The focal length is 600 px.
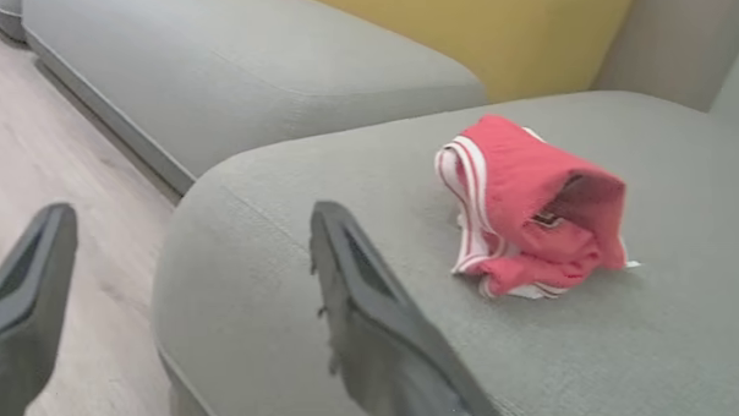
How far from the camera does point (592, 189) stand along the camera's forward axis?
508 millimetres

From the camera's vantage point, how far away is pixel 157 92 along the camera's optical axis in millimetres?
1087

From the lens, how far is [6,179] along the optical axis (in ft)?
3.419

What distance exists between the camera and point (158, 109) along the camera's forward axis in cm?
108.7

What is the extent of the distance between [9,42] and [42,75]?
0.299m

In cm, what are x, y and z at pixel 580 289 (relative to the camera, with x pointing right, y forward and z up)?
(16.6, 55.4, -6.4)

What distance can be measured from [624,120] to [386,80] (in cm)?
37.9

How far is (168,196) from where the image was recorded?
1162 millimetres

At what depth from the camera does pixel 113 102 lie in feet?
3.928

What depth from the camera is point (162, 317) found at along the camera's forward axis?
25.95 inches

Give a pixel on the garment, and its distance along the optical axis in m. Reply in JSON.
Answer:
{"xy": [537, 223], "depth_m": 0.513}

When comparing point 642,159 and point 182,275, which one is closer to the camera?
point 182,275

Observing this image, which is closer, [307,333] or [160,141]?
[307,333]

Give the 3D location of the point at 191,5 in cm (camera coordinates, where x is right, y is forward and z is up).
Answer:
(-34.7, 112.2, 40.6)

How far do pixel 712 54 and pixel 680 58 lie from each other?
0.067 m

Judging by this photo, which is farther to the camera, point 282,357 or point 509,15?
point 509,15

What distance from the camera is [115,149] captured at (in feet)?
4.128

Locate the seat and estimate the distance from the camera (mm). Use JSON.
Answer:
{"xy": [653, 389], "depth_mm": 486}

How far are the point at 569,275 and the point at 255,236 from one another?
0.852ft
